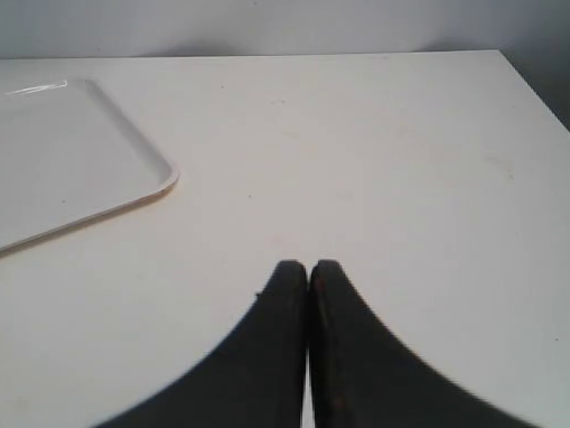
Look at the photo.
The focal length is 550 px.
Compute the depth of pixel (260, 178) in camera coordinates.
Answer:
46.6 centimetres
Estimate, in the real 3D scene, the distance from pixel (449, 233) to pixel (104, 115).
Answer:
35.6 centimetres
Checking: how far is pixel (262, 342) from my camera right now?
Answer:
8.3 centimetres
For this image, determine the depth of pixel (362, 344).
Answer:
8.2 centimetres
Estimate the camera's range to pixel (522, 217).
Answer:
42.0 centimetres
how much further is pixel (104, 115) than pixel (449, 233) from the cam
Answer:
15.1 centimetres
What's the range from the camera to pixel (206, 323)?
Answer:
34.2 centimetres
